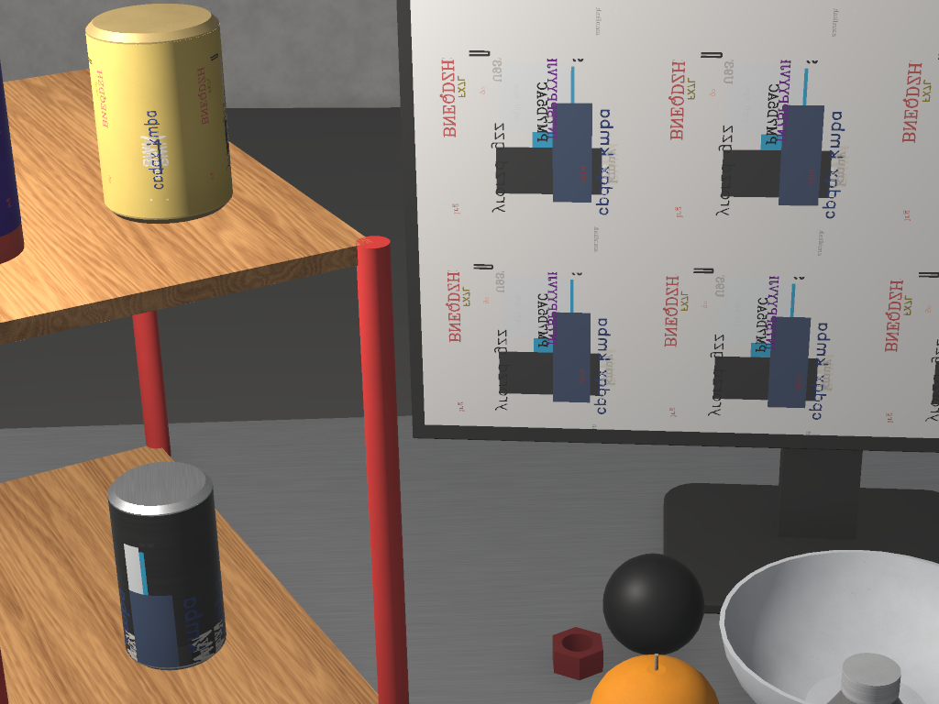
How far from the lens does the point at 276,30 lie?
435.9cm

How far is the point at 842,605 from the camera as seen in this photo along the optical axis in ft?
3.937

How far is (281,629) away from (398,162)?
289.5cm

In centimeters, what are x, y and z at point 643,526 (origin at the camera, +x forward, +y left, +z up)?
(135.7, -12.9, -13.0)

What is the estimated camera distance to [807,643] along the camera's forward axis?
3.897 feet

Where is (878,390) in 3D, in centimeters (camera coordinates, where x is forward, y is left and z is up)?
(125.2, -28.0, -2.7)

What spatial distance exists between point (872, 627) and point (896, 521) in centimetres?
16.1

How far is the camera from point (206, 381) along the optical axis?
120.10 inches

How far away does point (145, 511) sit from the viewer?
1128 millimetres

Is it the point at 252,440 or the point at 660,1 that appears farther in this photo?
the point at 252,440

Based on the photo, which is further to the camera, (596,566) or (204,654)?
(596,566)

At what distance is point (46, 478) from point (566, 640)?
45.9 cm

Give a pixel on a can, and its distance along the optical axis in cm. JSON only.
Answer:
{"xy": [168, 565], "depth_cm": 114.3}

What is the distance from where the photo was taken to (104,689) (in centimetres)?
116.2

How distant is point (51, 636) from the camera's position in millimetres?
1218

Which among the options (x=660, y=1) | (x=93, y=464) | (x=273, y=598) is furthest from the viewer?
(x=93, y=464)

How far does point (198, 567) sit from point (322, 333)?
6.809 feet

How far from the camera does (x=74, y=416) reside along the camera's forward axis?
115.85 inches
